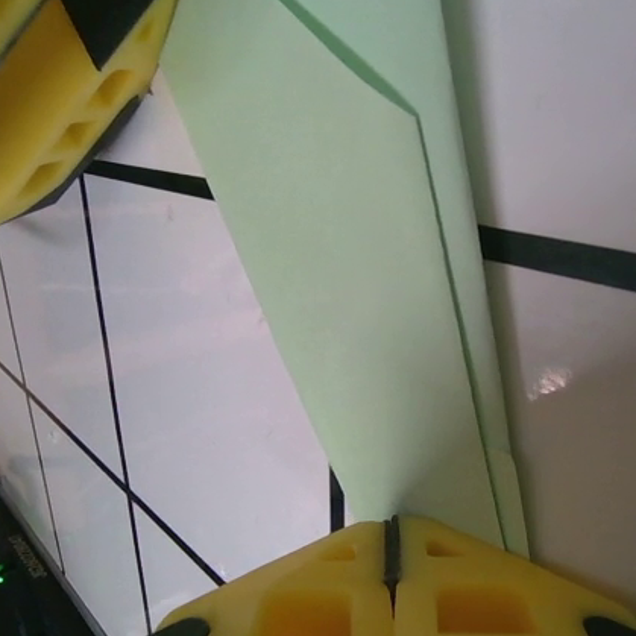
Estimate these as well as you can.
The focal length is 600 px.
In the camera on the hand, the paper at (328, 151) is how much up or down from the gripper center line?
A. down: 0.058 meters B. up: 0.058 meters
B. up: 0.058 meters
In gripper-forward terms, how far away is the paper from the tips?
0.019 meters
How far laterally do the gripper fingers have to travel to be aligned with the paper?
left: 0.009 meters
